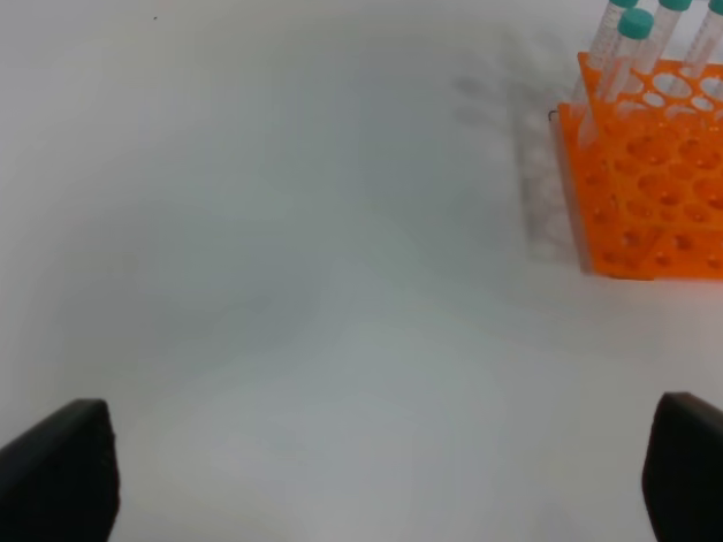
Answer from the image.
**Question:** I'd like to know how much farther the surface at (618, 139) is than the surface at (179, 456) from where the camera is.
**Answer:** Looks like 110 mm.

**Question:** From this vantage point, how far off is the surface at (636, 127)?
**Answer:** It's 489 mm away.

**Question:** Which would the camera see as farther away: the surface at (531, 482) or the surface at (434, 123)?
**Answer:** The surface at (434, 123).

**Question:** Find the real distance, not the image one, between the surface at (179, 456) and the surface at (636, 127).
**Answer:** They're about 368 mm apart.

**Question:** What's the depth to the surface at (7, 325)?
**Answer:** The surface at (7, 325) sits about 406 mm away.

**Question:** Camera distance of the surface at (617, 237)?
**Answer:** Close to 463 mm.

